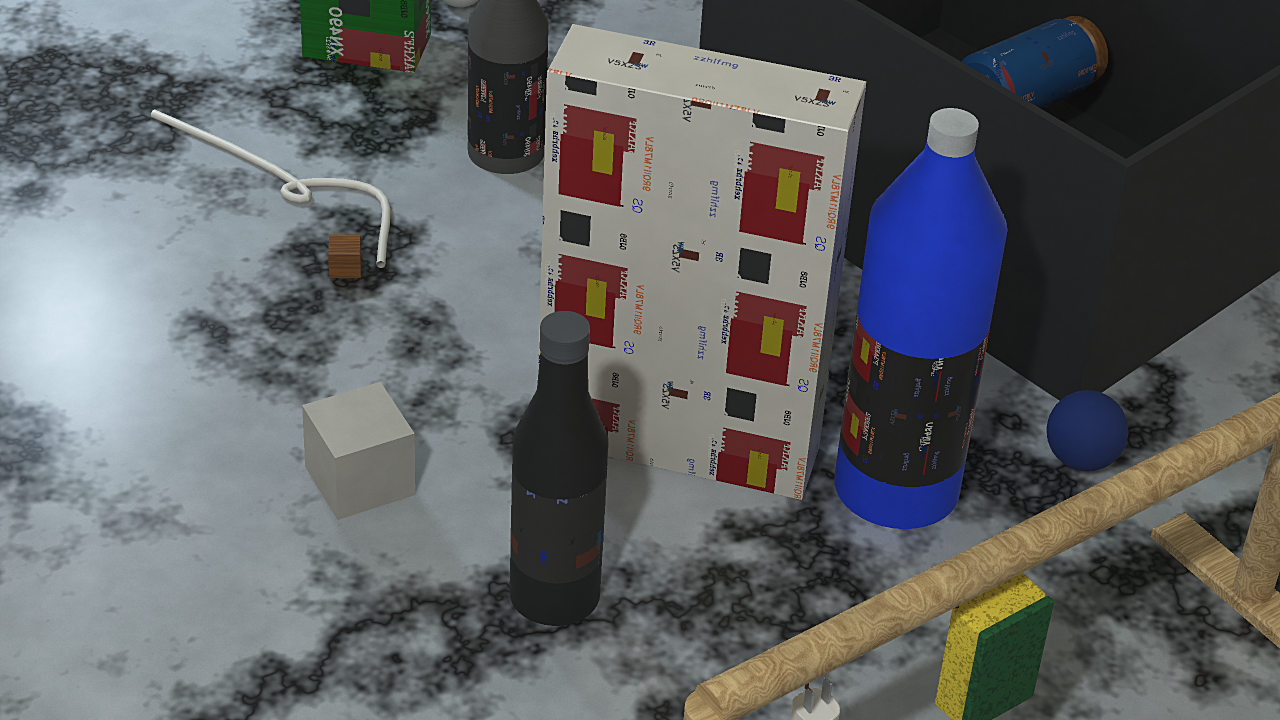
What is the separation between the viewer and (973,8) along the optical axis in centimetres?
218.4

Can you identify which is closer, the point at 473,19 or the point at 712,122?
the point at 712,122

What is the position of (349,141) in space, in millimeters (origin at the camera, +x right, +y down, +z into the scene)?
(-233, -176, 2065)

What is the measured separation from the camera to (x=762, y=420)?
1.74 m

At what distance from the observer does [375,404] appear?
1746 mm

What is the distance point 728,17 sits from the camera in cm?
196.1

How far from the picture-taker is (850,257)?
1.98 metres

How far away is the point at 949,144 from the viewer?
1.58 meters

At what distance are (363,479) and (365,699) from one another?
0.17 metres

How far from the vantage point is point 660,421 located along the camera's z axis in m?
1.77

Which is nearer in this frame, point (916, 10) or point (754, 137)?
point (754, 137)

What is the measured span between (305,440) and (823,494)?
359 millimetres

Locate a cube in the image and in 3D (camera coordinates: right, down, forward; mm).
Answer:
(344,256), at (-221, -77, 1921)

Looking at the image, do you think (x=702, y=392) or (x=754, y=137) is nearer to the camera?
(x=754, y=137)

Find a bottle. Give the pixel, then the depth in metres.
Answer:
(921, 333), 1.647 metres

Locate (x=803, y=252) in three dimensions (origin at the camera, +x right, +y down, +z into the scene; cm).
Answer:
(10.4, -6.9, 164.0)

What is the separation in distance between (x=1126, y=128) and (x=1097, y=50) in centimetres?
9.5

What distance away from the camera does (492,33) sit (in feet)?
6.44

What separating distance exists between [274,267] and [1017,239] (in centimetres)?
55.6
